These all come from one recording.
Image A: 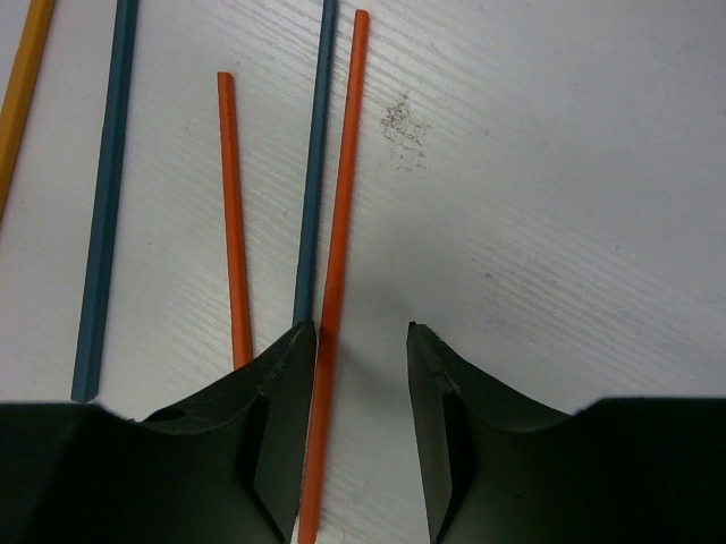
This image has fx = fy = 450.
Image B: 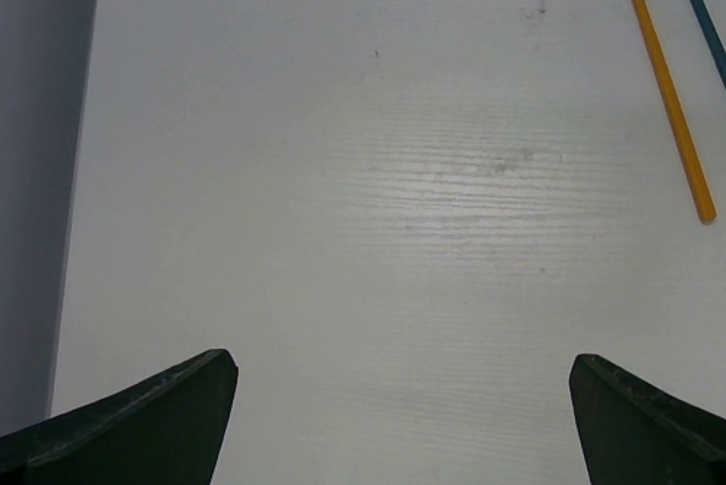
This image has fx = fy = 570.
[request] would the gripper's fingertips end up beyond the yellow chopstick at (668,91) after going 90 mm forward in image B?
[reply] No.
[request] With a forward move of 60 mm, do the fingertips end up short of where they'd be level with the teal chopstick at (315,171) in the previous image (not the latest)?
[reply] No.
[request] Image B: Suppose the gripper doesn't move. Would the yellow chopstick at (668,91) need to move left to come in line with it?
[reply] Yes.
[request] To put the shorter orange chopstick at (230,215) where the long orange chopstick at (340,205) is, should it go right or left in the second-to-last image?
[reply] Right.
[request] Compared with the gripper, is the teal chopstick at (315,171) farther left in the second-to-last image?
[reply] Yes.
